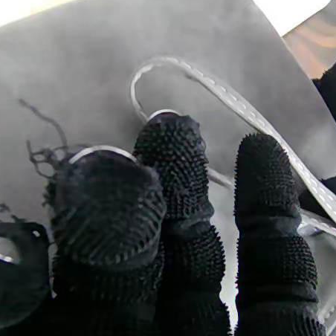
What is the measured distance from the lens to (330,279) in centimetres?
15.8

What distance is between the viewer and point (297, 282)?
0.096m

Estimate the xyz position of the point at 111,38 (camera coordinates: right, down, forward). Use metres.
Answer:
(-0.022, -0.049, 0.160)

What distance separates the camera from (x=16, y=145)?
13.4 cm

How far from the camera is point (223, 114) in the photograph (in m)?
0.169

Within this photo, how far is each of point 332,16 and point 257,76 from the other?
0.847 m

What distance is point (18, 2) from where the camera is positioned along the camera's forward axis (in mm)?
217

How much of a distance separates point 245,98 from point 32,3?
0.429ft

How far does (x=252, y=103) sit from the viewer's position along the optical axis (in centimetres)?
17.9

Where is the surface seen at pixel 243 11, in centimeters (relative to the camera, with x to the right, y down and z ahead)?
(3.5, -7.2, 19.1)

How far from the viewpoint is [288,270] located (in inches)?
3.79

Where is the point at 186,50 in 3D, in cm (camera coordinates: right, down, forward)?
(0.8, -4.9, 17.4)

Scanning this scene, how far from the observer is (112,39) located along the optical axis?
0.160 metres

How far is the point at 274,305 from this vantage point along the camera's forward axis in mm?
92

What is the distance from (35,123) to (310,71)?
2.583ft
